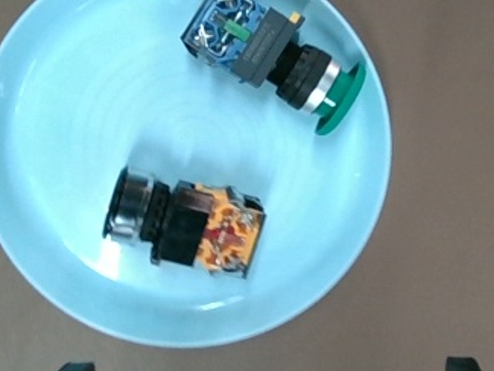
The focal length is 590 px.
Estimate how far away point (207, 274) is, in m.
0.29
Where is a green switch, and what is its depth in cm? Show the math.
Pixel: (271, 55)
Edges: (200, 6), (354, 101)
Span in the image = sqrt((354 - 200)**2 + (101 - 6)**2) = 181 px
Actual span ~ 7.7 cm
Depth = focal length * actual span / span in the image = 590 * 7.7 / 181 = 25.1 cm
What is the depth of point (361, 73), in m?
0.26
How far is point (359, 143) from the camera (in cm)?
29.0
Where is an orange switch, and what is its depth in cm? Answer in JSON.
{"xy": [189, 224], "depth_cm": 25.8}
